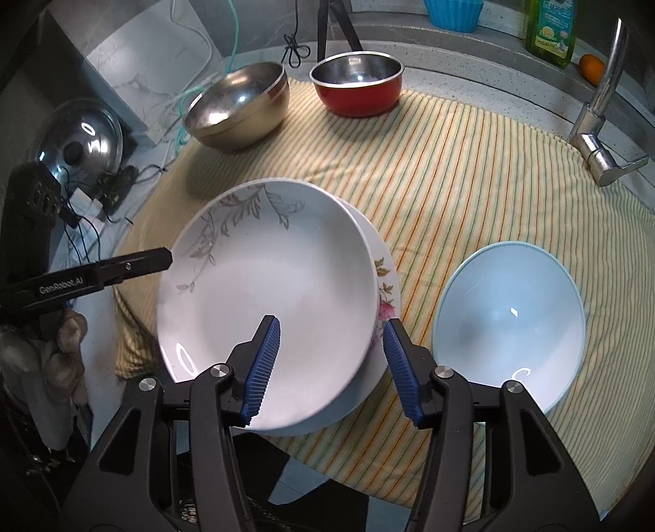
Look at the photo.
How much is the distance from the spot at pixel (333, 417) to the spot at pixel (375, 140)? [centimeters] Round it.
~26 cm

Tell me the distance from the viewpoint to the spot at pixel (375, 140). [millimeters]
~246 mm

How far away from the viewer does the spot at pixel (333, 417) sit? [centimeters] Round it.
~14 cm

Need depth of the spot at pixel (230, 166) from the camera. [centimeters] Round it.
~29 cm

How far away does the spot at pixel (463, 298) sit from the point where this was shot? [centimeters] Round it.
~13 cm

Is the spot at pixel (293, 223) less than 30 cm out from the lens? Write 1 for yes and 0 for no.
1

